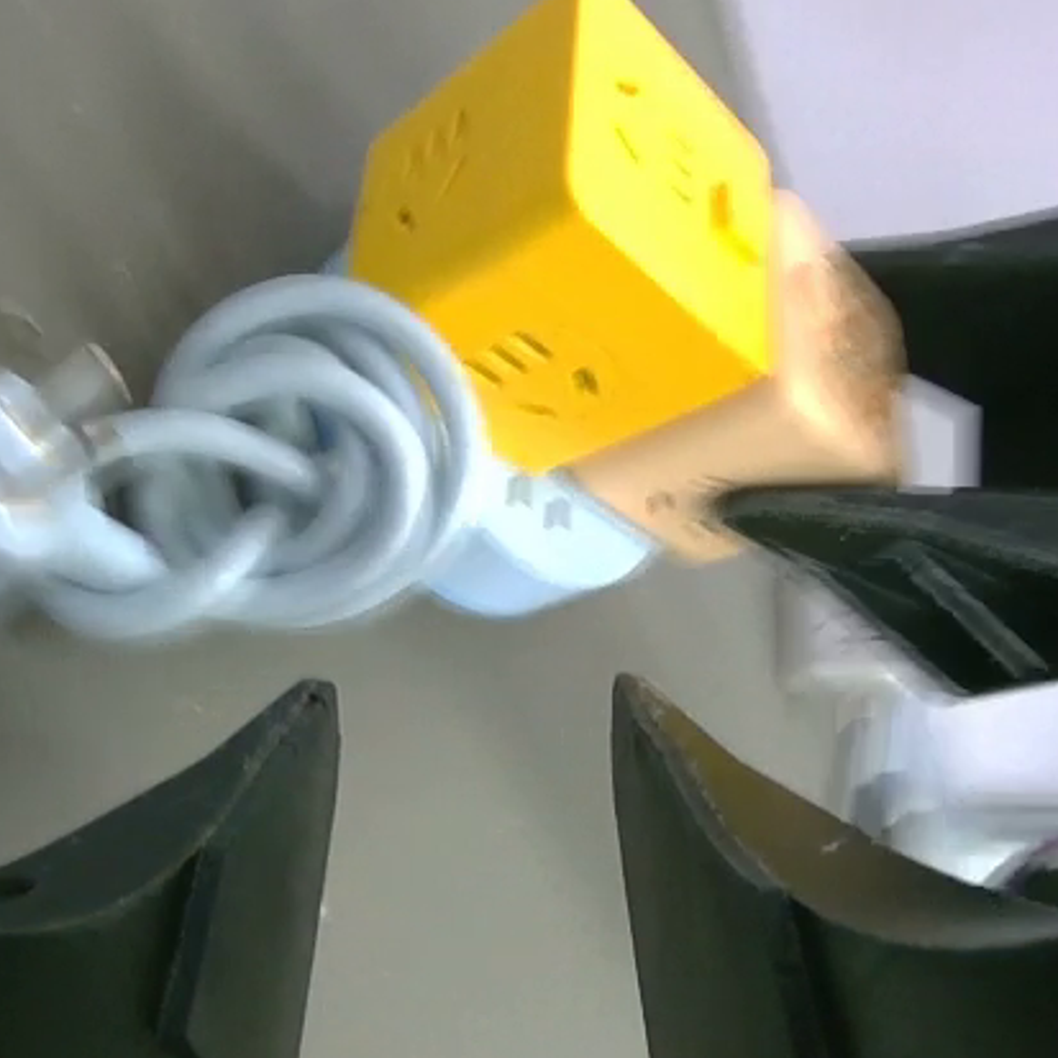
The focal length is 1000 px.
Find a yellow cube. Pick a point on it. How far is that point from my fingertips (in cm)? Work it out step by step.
Where the fingertips would meet: at (470, 699), depth ≈ 14.9 cm
Yellow cube: at (567, 208), depth ≈ 15.2 cm
Ahead = object depth - fingertip depth = 15.2 - 14.9 = 0.3 cm
Right of the fingertips ≈ 1.5 cm
Down from the fingertips ≈ -7.4 cm
Straight-line distance = sqrt(ahead^2 + right^2 + down^2) = sqrt(0.3^2 + 1.5^2 + (-7.4)^2) = 7.6 cm
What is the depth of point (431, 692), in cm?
25.3
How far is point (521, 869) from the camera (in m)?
0.281
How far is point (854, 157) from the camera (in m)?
0.601
